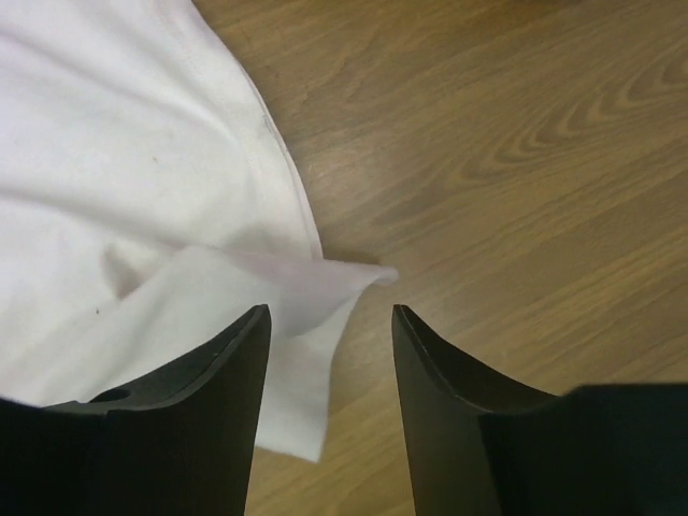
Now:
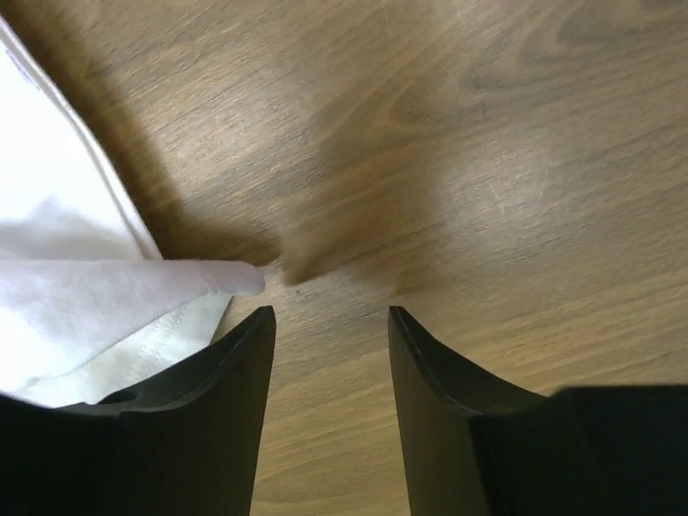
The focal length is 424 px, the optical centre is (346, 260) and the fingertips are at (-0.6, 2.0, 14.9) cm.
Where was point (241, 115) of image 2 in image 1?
[375, 170]
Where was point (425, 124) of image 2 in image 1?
[477, 179]
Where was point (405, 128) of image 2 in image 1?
[467, 181]
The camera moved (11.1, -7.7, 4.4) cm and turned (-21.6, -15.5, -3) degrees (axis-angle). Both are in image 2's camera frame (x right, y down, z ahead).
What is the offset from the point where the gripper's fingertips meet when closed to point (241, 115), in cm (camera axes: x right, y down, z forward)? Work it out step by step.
In image 1: (375, 170)
Lens distortion: small
Without the rotation = (375, 170) rotated by (21.6, 15.5, 3) degrees = (525, -30)
Parallax in x = 525 - 241 = 284 px
Pixels from centre = 525 - 346 = 179 px
Depth = (focal length * move right - pixels from centre * move ahead) / parallax = (424 * 11.1 - 179 * 4.4) / 284 = (4706.4 - 787.6) / 284 = 3918.8 / 284 = 13.8 cm
Right of the camera = (x - centre x) * depth / focal length = (241 - 346) * 13.8 / 424 = -3.4 cm
Down from the camera = (y - centre y) * depth / focal length = (115 - 260) * 13.8 / 424 = -4.7 cm
From the fingertips = (right, down, depth) - fingertips = (-3.4, -4.7, 13.8) - (-0.6, 2.0, 14.9) = (-2.8, -6.7, -1.1) cm
Would closing now pinch that exact spot? no
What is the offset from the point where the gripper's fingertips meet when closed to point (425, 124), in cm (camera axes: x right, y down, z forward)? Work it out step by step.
In image 1: (477, 179)
Lens distortion: small
Without the rotation = (477, 179) rotated by (21.6, 15.5, 3) degrees = (669, -26)
Parallax in x = 669 - 425 = 244 px
Pixels from centre = 669 - 346 = 323 px
Depth = (focal length * move right - pixels from centre * move ahead) / parallax = (424 * 11.1 - 323 * 4.4) / 244 = (4706.4 - 1421.2) / 244 = 3285.2 / 244 = 13.5 cm
Right of the camera = (x - centre x) * depth / focal length = (425 - 346) * 13.5 / 424 = 2.5 cm
Down from the camera = (y - centre y) * depth / focal length = (124 - 260) * 13.5 / 424 = -4.3 cm
From the fingertips = (right, down, depth) - fingertips = (2.5, -4.3, 13.5) - (-0.6, 2.0, 14.9) = (3.1, -6.3, -1.4) cm
Would closing now pinch that exact spot? no
